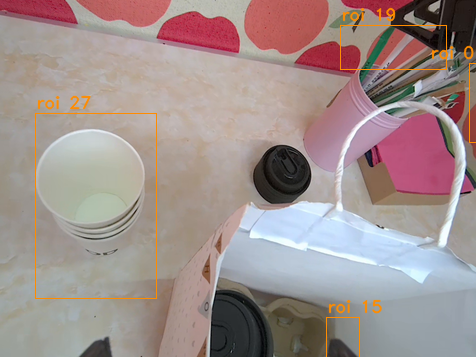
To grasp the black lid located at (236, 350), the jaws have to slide right.
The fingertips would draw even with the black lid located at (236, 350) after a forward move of 3.0 inches.
